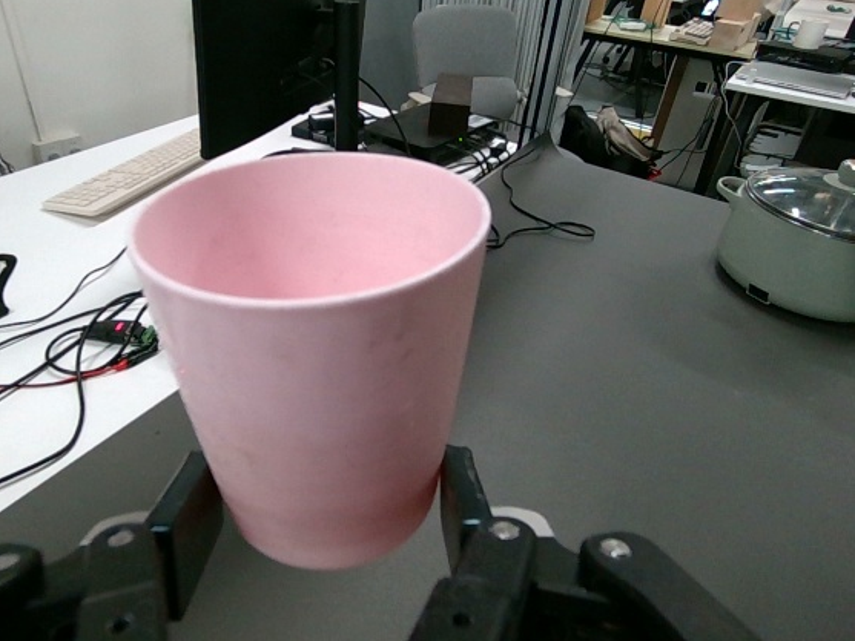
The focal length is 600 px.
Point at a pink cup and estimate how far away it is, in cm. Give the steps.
Location: (310, 281)
Edges: (253, 545), (324, 154)
Size in the image = √((324 - 253)² + (545 - 154)²) = 397 px
True size ≈ 9.8 cm
Distance = focal length × true size / size in the image = 600 × 9.8 / 397 = 14.8 cm
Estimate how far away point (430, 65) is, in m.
2.169
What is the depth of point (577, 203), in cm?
109.0
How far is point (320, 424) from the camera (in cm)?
10.8
